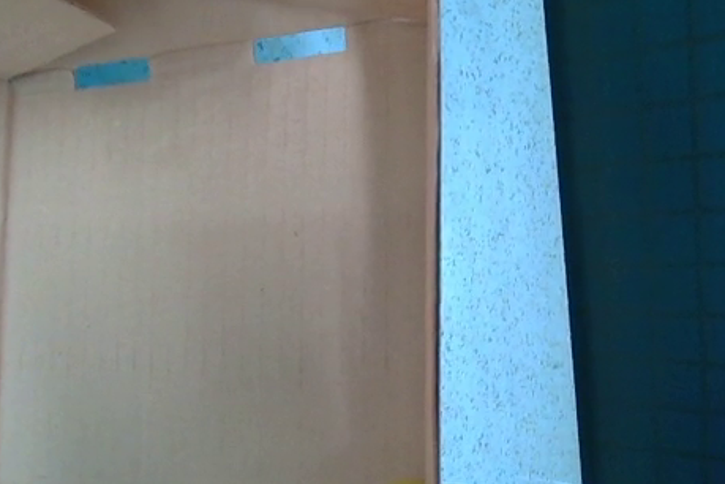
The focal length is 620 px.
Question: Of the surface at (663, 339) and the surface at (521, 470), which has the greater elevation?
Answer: It's the surface at (663, 339).

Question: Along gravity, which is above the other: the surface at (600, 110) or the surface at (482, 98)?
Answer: The surface at (600, 110) is higher.

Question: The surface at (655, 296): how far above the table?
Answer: It's 5.9 cm up.

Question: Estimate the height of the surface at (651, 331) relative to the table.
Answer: Its height is 5.5 cm.

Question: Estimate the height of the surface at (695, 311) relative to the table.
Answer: Its height is 8.6 cm.

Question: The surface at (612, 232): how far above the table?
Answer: It's 3.0 cm up.

